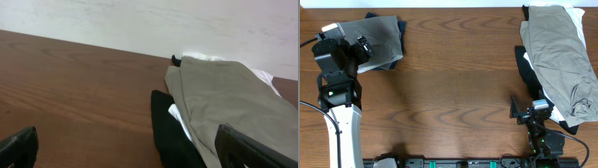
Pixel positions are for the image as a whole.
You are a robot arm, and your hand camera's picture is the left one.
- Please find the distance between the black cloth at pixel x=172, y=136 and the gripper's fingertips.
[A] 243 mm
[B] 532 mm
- [A] 243 mm
